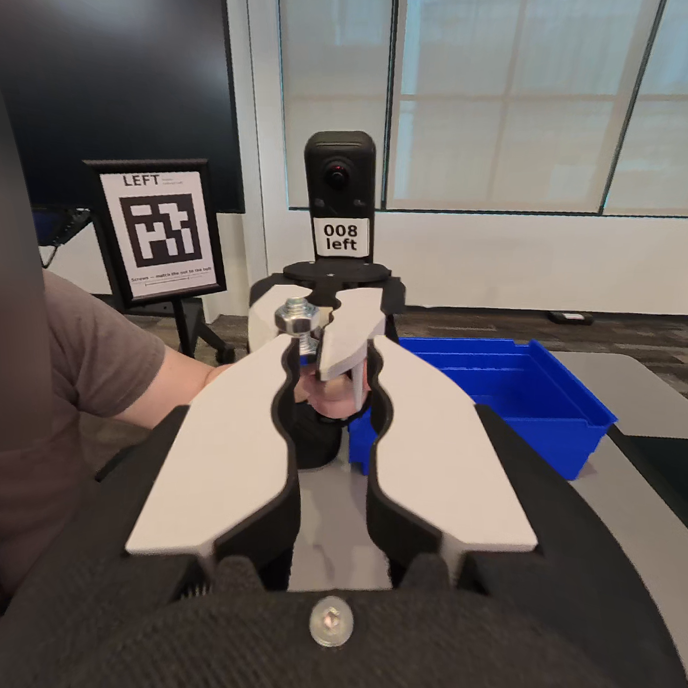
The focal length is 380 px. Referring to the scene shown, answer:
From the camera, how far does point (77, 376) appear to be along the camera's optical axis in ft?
1.267

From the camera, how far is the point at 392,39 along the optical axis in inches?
96.73

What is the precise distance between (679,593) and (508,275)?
287.1cm

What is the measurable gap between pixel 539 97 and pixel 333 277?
304.7cm

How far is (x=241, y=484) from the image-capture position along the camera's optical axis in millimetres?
72

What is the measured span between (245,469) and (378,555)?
1.169ft

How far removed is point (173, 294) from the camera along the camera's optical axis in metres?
0.934

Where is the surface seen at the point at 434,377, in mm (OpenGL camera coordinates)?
(25, -10, -105)

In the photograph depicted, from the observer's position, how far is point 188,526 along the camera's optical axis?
0.064 m

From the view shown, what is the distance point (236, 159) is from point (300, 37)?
173.2cm

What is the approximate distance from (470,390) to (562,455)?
0.662ft

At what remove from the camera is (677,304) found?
2948mm

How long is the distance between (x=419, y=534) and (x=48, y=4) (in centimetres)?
181.4

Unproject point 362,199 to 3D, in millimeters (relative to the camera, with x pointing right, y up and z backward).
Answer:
(12, 94, -254)

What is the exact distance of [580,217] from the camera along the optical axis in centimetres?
274.6

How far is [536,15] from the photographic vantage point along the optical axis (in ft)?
7.784

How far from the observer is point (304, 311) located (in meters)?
0.152

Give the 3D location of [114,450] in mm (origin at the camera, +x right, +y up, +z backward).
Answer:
(-960, -449, -1530)
